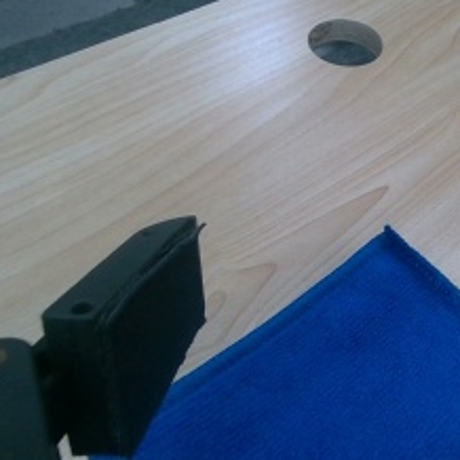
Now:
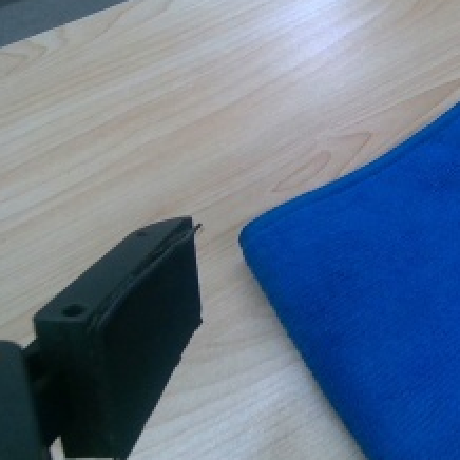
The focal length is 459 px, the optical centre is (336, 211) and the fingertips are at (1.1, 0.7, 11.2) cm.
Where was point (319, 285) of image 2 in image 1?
out of view
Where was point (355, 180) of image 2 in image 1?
[247, 349]
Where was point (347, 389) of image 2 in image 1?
out of view
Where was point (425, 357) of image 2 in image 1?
out of view
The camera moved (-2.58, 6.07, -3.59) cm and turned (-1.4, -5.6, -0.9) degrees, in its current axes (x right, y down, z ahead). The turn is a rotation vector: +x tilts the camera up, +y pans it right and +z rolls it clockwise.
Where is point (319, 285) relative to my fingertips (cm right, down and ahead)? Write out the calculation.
Match in image 1: out of view, so can't triangulate
Depth ≈ 18.3 cm
Right of the camera = (x − centre x) × depth / focal length = (319 − 336) × 18.3 / 459 = -0.7 cm
Down from the camera = (y − centre y) × depth / focal length = (285 − 211) × 18.3 / 459 = 3.0 cm
Offset = (right, down, depth) − fingertips = (-0.7, 3.0, 18.3) − (1.1, 0.7, 11.2) = (-1.8, 2.3, 7.1) cm
Between the fingers? no
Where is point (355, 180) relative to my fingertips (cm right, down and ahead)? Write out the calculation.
Match in image 1: (247, 349)
Lens distortion: small
Corrected for the turn = (247, 349) rotated by (1.4, 5.6, 0.9) degrees = (291, 334)
Shift in y = 334 − 180 = 154 px
Pixels from centre = 334 − 211 = 123 px
Depth = (focal length × move down − pixels from centre × move ahead) / shift = (459 × 6.07 − 123 × (-3.59)) / 154 = (2786.13 − (-441.57)) / 154 = 3227.7 / 154 = 21.0 cm
Right of the camera = (x − centre x) × depth / focal length = (355 − 336) × 21.0 / 459 = 0.9 cm
Down from the camera = (y − centre y) × depth / focal length = (180 − 211) × 21.0 / 459 = -1.4 cm
Offset = (right, down, depth) − fingertips = (0.9, -1.4, 21.0) − (1.1, 0.7, 11.2) = (-0.2, -2.1, 9.8) cm
Between the fingers? no
